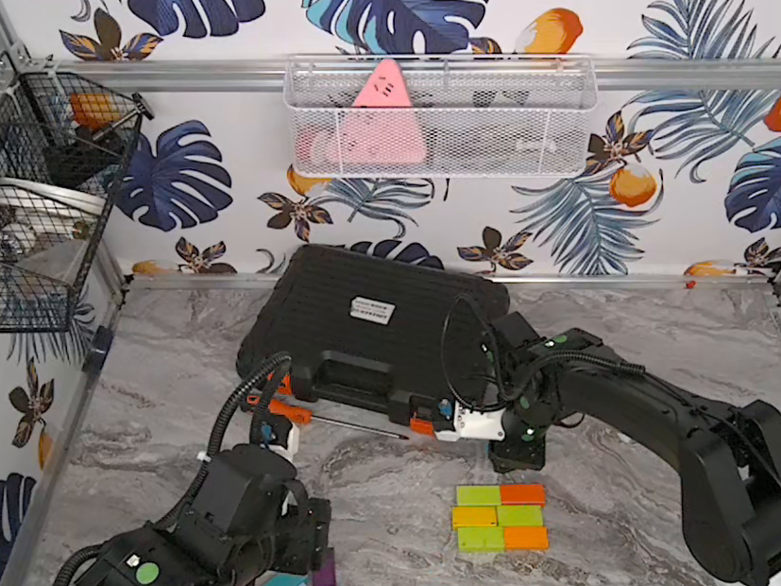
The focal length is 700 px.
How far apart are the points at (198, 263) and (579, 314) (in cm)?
68.0
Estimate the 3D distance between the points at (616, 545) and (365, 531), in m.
0.335
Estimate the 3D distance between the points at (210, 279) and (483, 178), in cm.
59.1
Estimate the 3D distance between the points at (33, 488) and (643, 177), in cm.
103.9
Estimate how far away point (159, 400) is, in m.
1.082
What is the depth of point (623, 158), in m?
1.085
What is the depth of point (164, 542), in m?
0.533
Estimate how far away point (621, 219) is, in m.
1.183
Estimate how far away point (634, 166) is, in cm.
109.6
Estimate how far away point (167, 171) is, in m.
1.110
